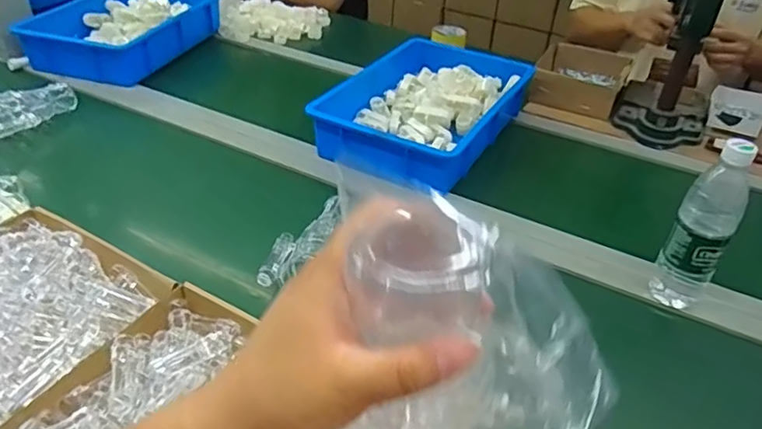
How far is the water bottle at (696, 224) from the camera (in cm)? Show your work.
Opposite edges: (747, 140), (664, 305)
Real span ≈ 22.2 cm
Span in pixels = √((747 - 664)² + (305 - 140)²) = 185 px
Focal length ≈ 590 px
Distance from the camera = focal length × real span / span in pixels = 590 × 22.2 / 185 = 70.8 cm
